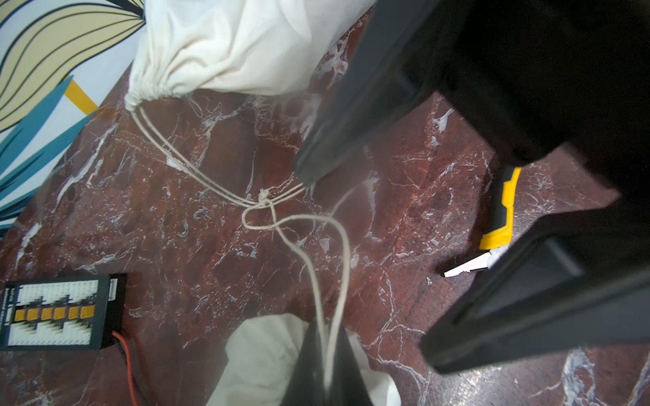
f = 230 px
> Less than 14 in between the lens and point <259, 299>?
yes
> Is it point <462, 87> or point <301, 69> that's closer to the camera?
point <462, 87>
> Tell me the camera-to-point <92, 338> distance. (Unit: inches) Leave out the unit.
8.9
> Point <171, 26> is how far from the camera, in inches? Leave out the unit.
5.4
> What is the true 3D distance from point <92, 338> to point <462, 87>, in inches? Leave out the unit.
14.3
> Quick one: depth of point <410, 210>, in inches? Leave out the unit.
8.5
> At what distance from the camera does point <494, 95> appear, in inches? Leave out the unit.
3.5
